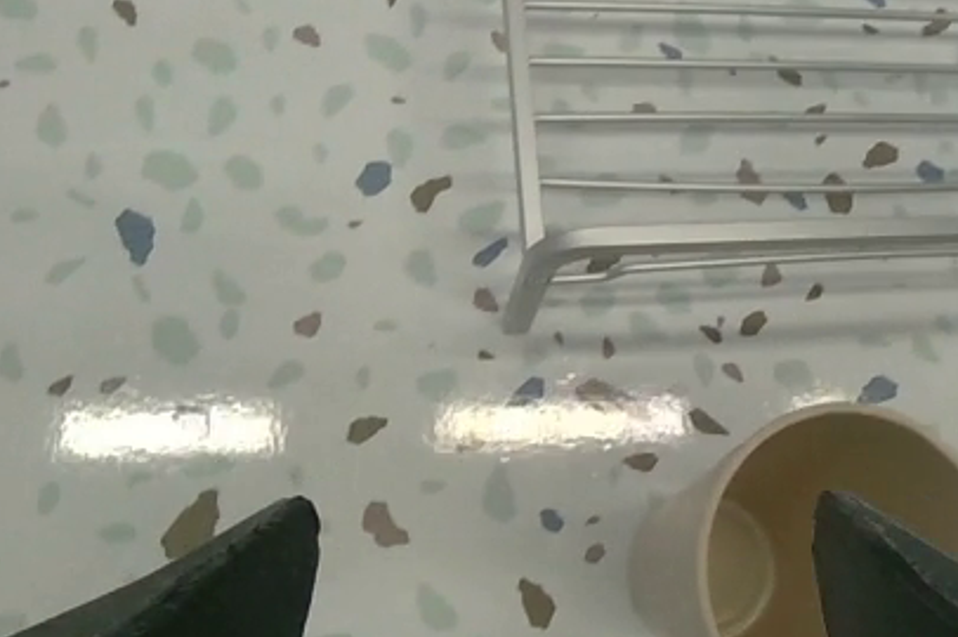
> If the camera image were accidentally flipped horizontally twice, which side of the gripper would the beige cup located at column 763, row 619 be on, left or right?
right
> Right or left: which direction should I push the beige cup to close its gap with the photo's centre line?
left
